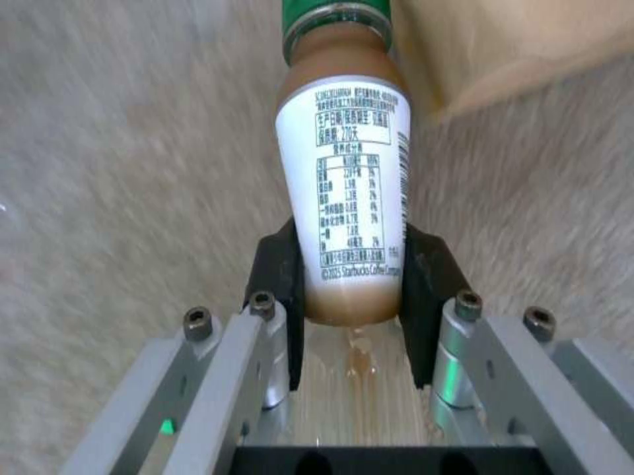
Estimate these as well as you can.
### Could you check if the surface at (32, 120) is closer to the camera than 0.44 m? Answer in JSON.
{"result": true}

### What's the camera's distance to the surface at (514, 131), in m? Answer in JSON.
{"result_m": 0.153}

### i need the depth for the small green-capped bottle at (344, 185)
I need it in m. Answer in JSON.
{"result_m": 0.101}

